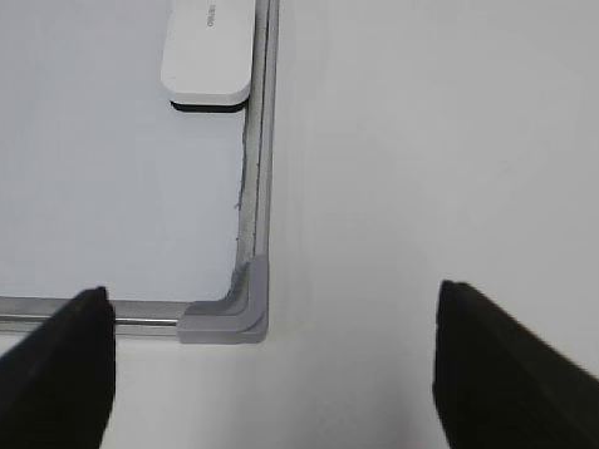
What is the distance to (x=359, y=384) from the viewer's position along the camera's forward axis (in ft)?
1.080

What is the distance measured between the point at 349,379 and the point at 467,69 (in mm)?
253

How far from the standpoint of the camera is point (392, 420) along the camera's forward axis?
319 mm

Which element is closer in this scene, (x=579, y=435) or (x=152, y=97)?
(x=579, y=435)

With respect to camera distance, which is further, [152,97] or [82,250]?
[152,97]

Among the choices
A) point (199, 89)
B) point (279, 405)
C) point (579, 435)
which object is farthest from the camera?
point (199, 89)

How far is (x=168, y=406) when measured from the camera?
32.1cm

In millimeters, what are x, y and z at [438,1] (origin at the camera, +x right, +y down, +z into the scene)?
(113, -181, 498)

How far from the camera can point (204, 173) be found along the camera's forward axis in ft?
1.283

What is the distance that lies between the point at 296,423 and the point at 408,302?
0.092 meters

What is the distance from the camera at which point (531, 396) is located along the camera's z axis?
8.4 centimetres

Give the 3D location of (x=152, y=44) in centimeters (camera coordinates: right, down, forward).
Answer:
(-11.1, -13.6, 45.7)

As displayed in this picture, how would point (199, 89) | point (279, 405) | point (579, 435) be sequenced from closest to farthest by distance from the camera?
point (579, 435), point (279, 405), point (199, 89)

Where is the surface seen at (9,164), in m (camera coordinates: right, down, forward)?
(-0.188, -0.039, 0.394)

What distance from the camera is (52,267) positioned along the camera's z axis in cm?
35.4

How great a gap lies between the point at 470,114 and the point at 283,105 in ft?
0.429

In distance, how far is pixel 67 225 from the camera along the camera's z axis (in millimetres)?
370

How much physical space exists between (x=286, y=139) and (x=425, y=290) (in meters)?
0.138

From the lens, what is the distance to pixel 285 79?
44.8 cm

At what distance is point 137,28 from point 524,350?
0.439 m

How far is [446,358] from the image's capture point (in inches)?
4.53

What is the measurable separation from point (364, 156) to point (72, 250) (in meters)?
0.194
